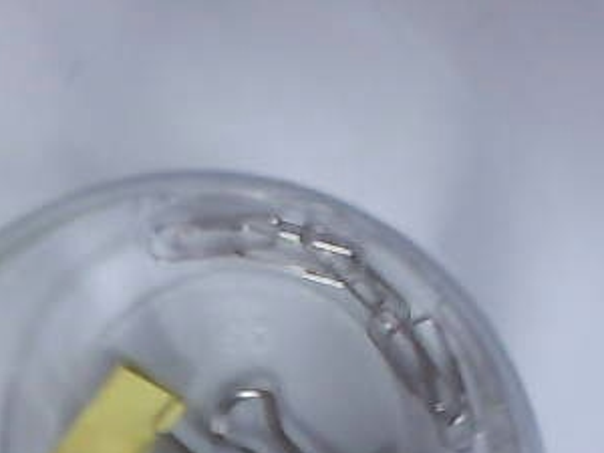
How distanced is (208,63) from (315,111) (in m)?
0.024

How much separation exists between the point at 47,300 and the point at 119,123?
0.040 metres

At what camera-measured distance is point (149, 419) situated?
7.11 inches

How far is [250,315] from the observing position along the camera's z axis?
0.613ft

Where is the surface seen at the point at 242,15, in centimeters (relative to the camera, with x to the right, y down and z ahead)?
(-1.2, -4.3, 19.1)

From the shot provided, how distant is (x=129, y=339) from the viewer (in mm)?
187

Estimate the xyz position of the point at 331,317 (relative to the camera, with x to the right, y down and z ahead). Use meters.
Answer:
(0.006, 0.019, 0.186)

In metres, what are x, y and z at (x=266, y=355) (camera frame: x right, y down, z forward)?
(-0.007, 0.026, 0.186)

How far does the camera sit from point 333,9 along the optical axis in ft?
0.625

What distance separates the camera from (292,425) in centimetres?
18.5

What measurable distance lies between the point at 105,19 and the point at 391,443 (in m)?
0.105

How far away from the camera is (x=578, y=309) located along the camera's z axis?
7.31 inches

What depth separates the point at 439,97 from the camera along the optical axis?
0.620 feet

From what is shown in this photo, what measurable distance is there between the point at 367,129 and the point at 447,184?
0.020m

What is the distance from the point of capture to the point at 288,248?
188mm

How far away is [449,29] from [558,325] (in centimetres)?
6.4

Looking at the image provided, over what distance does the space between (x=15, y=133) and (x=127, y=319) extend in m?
0.045

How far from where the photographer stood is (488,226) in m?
0.187
